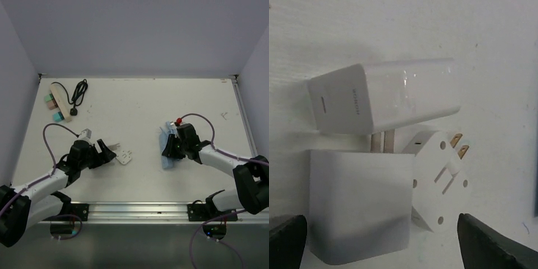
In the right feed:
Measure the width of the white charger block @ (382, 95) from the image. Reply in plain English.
Probably around 1 inch.
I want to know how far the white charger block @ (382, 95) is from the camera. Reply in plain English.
Looks like 4 inches.
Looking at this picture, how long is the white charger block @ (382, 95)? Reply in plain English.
I make the white charger block @ (382, 95) about 3 inches.
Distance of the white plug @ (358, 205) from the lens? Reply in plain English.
It's 6 inches away.
